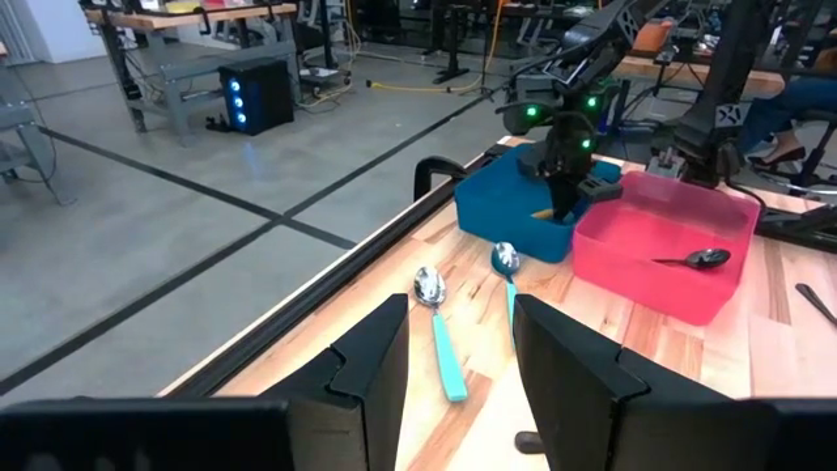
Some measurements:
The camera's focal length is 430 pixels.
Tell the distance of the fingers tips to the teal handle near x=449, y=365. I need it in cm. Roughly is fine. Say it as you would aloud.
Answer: Thirty-three centimetres
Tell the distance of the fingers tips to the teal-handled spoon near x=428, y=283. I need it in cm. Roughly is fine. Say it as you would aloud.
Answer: Forty-two centimetres
